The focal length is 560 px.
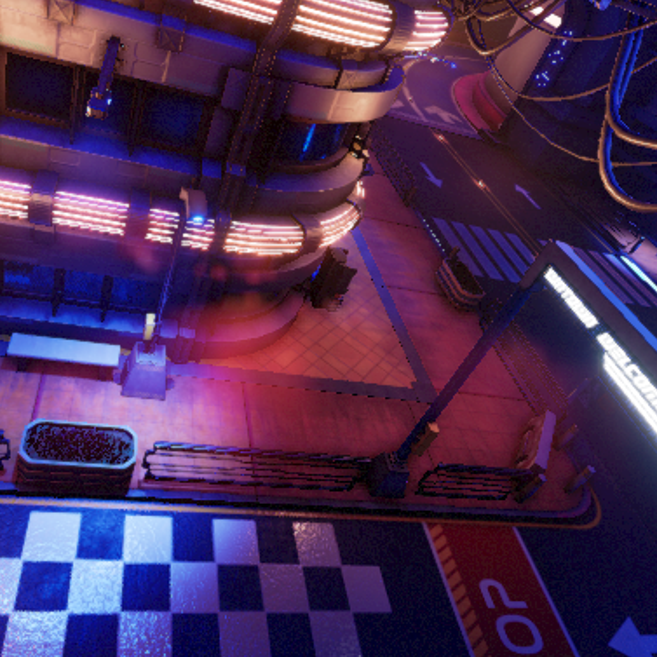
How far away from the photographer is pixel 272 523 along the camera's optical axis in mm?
12484

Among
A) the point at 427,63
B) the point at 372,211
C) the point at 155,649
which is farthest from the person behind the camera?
the point at 427,63

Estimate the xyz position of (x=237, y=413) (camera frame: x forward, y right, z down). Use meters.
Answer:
(14.04, -2.35, 2.11)

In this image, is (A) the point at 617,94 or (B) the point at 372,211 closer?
(A) the point at 617,94

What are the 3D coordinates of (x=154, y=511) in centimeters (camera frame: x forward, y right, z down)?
(1155, -369, 379)

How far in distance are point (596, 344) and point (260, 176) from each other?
710 cm

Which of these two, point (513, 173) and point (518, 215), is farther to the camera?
point (513, 173)

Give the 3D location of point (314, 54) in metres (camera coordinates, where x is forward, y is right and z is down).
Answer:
(10.42, -0.30, -5.28)

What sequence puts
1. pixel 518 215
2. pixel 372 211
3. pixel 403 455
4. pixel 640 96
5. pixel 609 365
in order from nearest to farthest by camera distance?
pixel 609 365 < pixel 403 455 < pixel 372 211 < pixel 518 215 < pixel 640 96

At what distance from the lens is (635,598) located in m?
15.1

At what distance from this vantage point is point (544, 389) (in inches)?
800

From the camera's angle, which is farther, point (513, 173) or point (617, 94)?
point (513, 173)

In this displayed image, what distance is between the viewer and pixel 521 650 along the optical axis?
12778 mm

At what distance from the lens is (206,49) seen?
952cm

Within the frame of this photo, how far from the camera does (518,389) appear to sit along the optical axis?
63.7 feet

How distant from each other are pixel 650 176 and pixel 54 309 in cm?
3585

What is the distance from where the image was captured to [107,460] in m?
10.9

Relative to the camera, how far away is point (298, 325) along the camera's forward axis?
57.6ft

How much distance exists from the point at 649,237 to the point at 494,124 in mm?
14490

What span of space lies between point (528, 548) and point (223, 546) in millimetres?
7731

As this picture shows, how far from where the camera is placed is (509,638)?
1286cm

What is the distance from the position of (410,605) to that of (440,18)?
471 inches

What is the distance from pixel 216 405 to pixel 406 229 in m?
14.6
